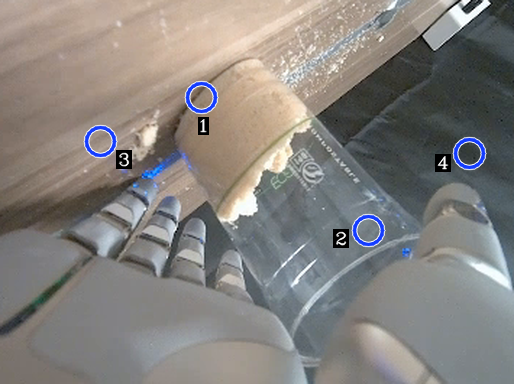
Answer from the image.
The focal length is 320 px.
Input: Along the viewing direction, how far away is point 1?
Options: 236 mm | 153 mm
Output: 153 mm
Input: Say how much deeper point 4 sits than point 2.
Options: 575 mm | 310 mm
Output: 575 mm
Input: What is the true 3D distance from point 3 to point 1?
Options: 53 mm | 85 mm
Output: 53 mm
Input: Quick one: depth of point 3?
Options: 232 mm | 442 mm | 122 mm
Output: 122 mm
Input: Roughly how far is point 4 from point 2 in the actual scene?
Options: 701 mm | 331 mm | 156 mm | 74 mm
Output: 701 mm
